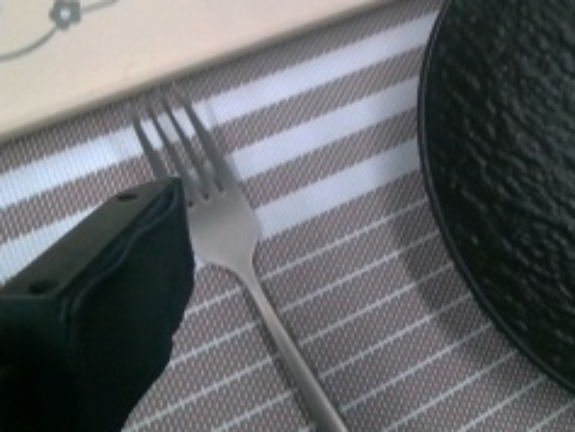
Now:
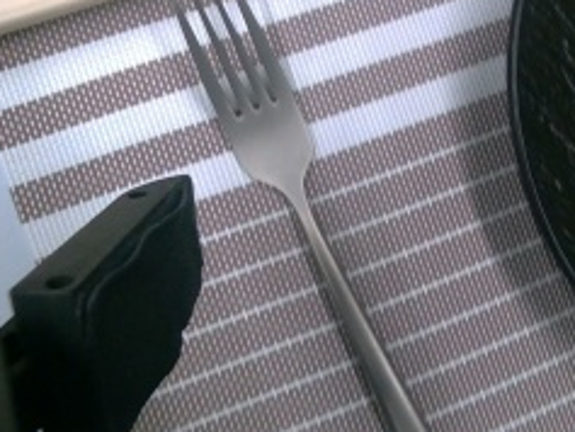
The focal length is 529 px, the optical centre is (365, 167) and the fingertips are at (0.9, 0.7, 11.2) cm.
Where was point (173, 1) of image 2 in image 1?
[129, 113]
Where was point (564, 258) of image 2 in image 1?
[489, 307]
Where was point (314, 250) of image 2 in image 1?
[266, 323]
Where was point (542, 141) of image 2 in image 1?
[456, 205]
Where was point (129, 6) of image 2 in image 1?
[89, 120]
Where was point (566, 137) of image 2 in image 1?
[476, 198]
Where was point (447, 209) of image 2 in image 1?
[384, 274]
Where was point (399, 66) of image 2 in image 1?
[331, 152]
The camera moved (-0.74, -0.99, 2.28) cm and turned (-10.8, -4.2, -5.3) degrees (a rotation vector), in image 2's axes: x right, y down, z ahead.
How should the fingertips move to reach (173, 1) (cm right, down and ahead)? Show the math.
Match in image 1: (129, 113)
Lens distortion: small
Without the rotation = (129, 113) rotated by (10.8, 4.2, 5.3) degrees = (176, -8)
Parallax in y = -8 - 1 = -9 px, too small to triangulate
Estimated depth ~ 16.2 cm
Right of the camera = (x - centre x) * depth / focal length = (173 - 365) * 16.2 / 529 = -5.9 cm
Down from the camera = (y - centre y) * depth / focal length = (1 - 167) * 16.2 / 529 = -5.1 cm
Offset = (right, down, depth) - fingertips = (-5.9, -5.1, 16.2) - (0.9, 0.7, 11.2) = (-6.8, -5.8, 5.0) cm
If I closed now, would that point be between the fingertips? no
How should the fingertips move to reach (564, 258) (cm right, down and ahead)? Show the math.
Match in image 1: (489, 307)
Lens distortion: small
Without the rotation = (489, 307) rotated by (10.8, 4.2, 5.3) degrees = (517, 218)
Parallax in x = 517 - 564 = -47 px
Pixels from centre = 517 - 365 = 152 px
Depth = (focal length * move right - pixels from centre * move ahead) / parallax = (529 * (-0.74) - 152 * 2.28) / (-47) = (-391.46 - 346.56) / (-47) = -738.02 / (-47) = 15.7 cm
Right of the camera = (x - centre x) * depth / focal length = (564 - 365) * 15.7 / 529 = 5.9 cm
Down from the camera = (y - centre y) * depth / focal length = (258 - 167) * 15.7 / 529 = 2.7 cm
Offset = (right, down, depth) - fingertips = (5.9, 2.7, 15.7) - (0.9, 0.7, 11.2) = (5.0, 2.0, 4.5) cm
If I closed now, would that point be between the fingertips? no
